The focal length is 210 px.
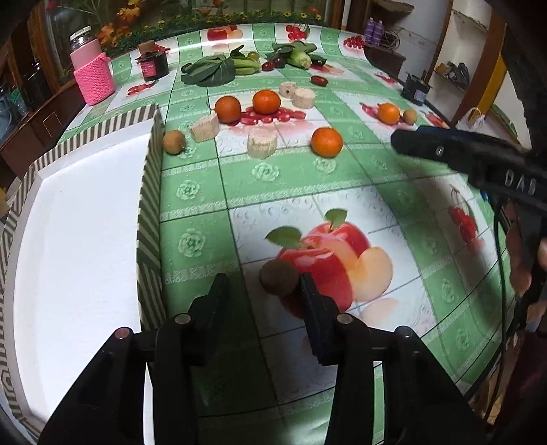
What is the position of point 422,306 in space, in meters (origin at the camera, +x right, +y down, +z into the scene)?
(0.124, 0.064, 0.120)

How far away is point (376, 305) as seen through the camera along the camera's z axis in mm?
123

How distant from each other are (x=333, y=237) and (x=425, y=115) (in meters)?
0.395

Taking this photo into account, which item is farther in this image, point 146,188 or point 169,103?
point 169,103

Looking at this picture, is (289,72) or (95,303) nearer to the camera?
(95,303)

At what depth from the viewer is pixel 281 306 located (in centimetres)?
12.2

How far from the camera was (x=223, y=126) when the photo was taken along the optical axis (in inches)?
8.33

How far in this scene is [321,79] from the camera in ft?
0.901

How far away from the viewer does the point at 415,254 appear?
0.142m

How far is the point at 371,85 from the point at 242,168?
0.376 metres

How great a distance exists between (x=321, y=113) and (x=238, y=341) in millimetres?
262

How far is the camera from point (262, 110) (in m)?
0.215

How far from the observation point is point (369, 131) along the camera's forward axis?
8.87 inches

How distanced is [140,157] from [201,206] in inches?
3.94

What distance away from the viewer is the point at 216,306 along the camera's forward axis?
0.086 m

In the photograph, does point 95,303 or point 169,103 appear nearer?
point 95,303

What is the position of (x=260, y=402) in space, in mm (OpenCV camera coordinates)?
(-2, 105, 92)
